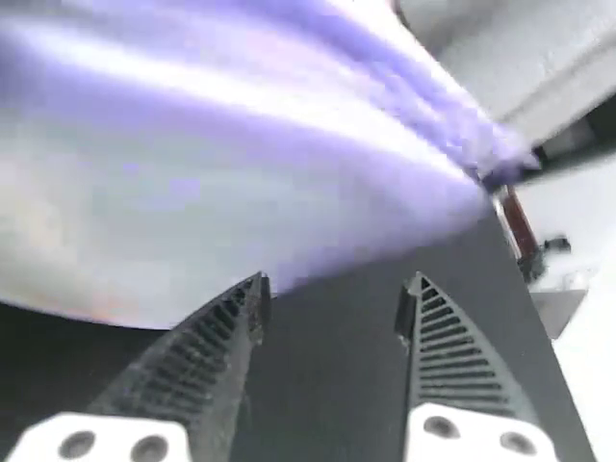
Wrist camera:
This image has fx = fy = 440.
The photo places the spot at pixel (279,327) at a depth of 29.8 cm.
The distance between the lens and the spot at pixel (446,311) is 11.6 cm.
Seen from the camera, the spot at pixel (371,428) lies further off than the spot at pixel (477,427) by about 24.3 cm.
The scene depth at the spot at pixel (209,328) is 11.0 cm.
In this image, the depth of the spot at pixel (551,421) is roughly 43.3 cm.
